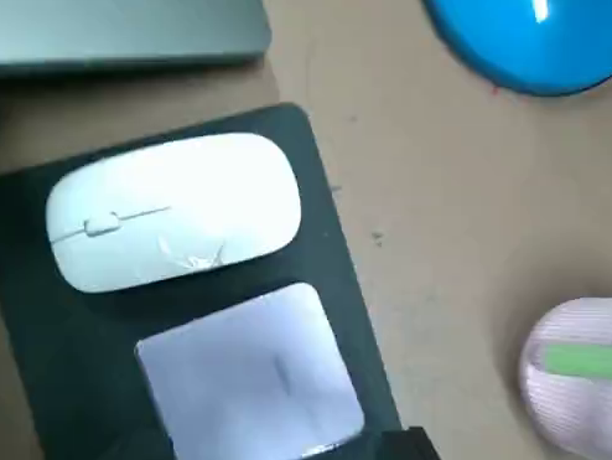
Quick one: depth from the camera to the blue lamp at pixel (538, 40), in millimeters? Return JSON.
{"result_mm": 246}
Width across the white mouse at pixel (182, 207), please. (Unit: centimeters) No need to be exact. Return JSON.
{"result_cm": 6}
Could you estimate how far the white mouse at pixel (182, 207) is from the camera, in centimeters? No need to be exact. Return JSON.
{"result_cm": 20}
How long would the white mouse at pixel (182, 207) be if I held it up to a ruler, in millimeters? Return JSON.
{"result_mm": 111}
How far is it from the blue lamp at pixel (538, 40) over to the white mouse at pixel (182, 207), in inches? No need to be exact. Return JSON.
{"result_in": 8}
